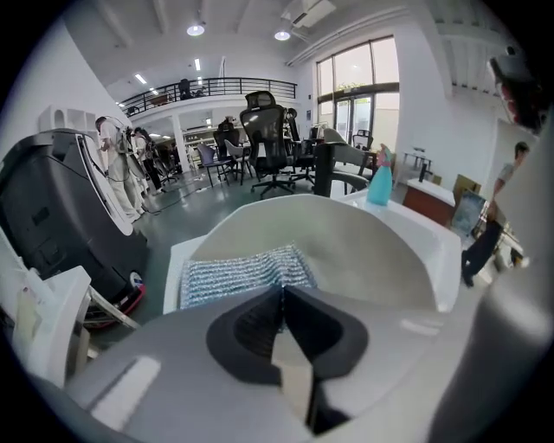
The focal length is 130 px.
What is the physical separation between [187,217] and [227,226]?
5.164ft

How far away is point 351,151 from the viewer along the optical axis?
885 mm

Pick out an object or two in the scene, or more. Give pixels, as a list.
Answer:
- pan (373,251)
- scrubber (247,269)

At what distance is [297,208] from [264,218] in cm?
6.3

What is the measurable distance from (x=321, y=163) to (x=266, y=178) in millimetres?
2318

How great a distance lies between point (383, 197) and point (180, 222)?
5.712 feet

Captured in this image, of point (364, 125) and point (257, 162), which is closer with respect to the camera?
point (257, 162)

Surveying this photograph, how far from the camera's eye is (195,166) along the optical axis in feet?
15.507

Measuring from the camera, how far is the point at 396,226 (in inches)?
12.11

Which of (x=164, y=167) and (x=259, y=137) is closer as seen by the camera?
(x=259, y=137)

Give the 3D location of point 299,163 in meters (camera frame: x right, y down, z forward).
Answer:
(0.275, -0.874, 1.849)

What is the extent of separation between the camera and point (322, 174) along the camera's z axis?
0.886 ft

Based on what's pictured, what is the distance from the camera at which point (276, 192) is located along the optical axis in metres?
1.822

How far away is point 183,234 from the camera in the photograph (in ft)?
3.545

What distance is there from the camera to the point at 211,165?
204.3cm

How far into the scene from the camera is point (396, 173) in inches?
104.25

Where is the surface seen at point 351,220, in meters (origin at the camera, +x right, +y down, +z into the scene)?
(0.128, -0.004, 0.221)

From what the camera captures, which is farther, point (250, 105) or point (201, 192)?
point (201, 192)
